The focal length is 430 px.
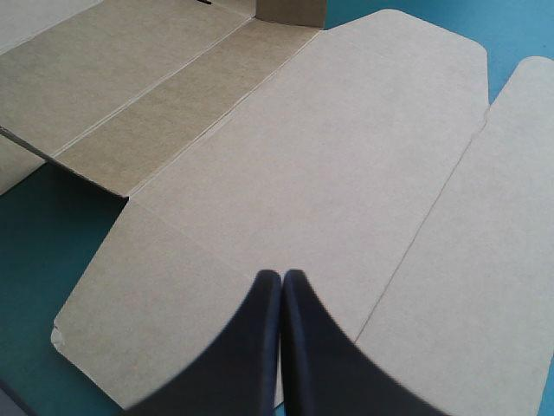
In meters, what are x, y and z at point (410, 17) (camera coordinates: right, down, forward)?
(0.156, -0.197, 0.498)

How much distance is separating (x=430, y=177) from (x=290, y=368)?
290 millimetres

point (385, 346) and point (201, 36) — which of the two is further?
point (201, 36)

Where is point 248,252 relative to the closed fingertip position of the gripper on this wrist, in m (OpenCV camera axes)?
(-0.021, 0.013, 0.174)

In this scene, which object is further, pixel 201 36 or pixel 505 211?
pixel 201 36

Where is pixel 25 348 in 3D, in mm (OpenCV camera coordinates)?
(-148, 95, 254)

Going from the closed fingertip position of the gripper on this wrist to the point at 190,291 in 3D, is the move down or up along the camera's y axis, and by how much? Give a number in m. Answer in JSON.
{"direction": "down", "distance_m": 0.035}

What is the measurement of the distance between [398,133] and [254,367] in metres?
0.332

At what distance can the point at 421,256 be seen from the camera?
0.973ft

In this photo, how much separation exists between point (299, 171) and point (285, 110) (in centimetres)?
7.5

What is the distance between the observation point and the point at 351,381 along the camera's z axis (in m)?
0.069

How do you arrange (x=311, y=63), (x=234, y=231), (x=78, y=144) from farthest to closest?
1. (x=311, y=63)
2. (x=78, y=144)
3. (x=234, y=231)

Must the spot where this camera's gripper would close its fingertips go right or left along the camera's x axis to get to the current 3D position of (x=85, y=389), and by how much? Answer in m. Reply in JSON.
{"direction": "left", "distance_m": 0.108}

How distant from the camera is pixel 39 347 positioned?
25.5 centimetres

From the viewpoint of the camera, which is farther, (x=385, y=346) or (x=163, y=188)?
(x=163, y=188)

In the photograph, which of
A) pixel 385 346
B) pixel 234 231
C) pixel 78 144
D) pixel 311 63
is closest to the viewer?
pixel 385 346

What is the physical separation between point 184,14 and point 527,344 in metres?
0.454

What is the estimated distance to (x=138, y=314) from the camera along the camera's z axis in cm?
26.7

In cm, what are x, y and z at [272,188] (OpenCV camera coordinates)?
(-0.3, 0.0, 33.3)

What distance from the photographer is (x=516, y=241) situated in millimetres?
306

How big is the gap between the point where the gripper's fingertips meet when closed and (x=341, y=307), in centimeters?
16.1

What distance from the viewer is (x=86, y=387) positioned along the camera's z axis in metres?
0.241

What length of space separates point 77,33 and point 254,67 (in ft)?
0.648

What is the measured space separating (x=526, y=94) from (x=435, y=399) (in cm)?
30.7

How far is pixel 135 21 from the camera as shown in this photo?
1.581 ft

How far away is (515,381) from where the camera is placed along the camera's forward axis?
0.245m

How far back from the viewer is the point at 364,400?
6.3cm
